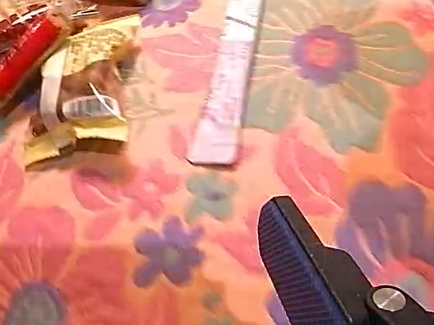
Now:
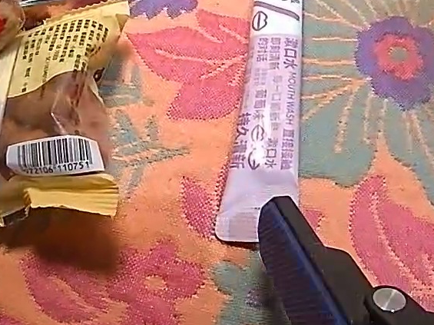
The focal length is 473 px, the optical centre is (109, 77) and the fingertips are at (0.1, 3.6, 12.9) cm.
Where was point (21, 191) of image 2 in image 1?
[71, 130]
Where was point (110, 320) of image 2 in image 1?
[122, 208]
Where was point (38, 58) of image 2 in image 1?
[81, 52]
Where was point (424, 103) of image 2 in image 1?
[335, 82]
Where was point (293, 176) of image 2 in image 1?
[237, 126]
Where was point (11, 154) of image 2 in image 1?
[65, 107]
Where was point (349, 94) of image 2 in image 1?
[283, 77]
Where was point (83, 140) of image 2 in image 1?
[108, 98]
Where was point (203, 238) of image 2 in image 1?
[180, 161]
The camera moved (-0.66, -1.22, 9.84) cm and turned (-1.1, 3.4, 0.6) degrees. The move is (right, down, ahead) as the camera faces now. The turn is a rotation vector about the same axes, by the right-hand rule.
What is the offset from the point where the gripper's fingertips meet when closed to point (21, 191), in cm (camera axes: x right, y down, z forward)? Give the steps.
Same point in image 1: (71, 130)
Lens distortion: small
Without the rotation = (71, 130) rotated by (1.1, -3.4, -0.6) degrees = (43, 122)
Disparity in y = 122 − 191 = -69 px
Pixels from centre = 122 − 77 = 45 px
Depth = (focal length × move down − pixels from centre × move ahead) ÷ disparity = (473 × (-1.22) − 45 × 9.84) ÷ (-69) = (-577.06 − 442.8) ÷ (-69) = -1019.86 ÷ (-69) = 14.8 cm
Right of the camera = (x − centre x) × depth ÷ focal length = (21 − 109) × 14.8 ÷ 473 = -2.8 cm
Down from the camera = (y − centre y) × depth ÷ focal length = (191 − 77) × 14.8 ÷ 473 = 3.6 cm
Offset = (right, down, depth) − fingertips = (-2.8, 3.6, 14.8) − (0.1, 3.6, 12.9) = (-2.9, 0.0, 1.9) cm
Between the fingers? no
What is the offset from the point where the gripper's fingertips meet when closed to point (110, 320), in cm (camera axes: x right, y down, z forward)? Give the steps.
Same point in image 1: (122, 208)
Lens distortion: too large to triangulate
Depth ≈ 12.6 cm
Right of the camera ≈ 0.0 cm
Down from the camera ≈ 7.1 cm
Offset = (right, down, depth) − fingertips = (0.0, 7.1, 12.6) − (0.1, 3.6, 12.9) = (-0.1, 3.5, -0.3) cm
Between the fingers? no
